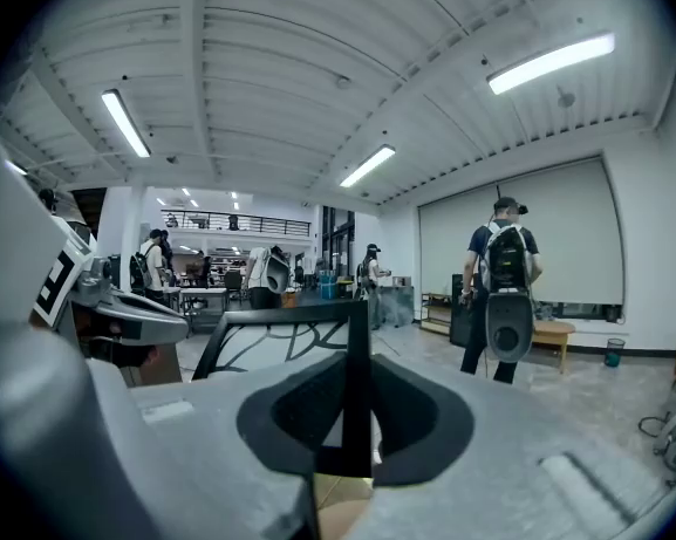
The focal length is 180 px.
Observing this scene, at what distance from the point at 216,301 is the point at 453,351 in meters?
4.657

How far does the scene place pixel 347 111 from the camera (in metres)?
1.763

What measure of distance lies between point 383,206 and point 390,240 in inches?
40.98

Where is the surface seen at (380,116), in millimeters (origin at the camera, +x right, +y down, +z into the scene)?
(465, -1832, 1675)

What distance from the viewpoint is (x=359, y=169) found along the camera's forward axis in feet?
8.233

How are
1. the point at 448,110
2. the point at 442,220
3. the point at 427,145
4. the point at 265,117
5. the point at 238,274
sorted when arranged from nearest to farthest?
1. the point at 448,110
2. the point at 265,117
3. the point at 427,145
4. the point at 442,220
5. the point at 238,274

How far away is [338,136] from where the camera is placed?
2237 millimetres

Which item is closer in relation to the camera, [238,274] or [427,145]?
[427,145]

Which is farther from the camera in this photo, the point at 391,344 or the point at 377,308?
the point at 377,308

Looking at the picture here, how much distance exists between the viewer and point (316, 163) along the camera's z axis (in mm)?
2949

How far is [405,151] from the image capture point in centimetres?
246.4

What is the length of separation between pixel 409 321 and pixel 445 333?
97.9 cm

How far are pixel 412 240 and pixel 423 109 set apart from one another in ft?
9.168

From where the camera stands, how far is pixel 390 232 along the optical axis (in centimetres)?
457.9

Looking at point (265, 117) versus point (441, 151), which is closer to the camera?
point (265, 117)

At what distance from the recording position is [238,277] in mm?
4303

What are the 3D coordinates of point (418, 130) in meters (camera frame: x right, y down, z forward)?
(1.099, -1.967, 1.947)

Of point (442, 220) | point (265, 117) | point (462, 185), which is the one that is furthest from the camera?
point (442, 220)

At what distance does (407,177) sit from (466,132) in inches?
60.95

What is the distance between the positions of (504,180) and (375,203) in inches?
126.44

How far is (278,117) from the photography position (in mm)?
1841

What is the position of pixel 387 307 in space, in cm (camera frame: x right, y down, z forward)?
(103.2, 80.0, 363.2)

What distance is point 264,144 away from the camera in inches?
93.24
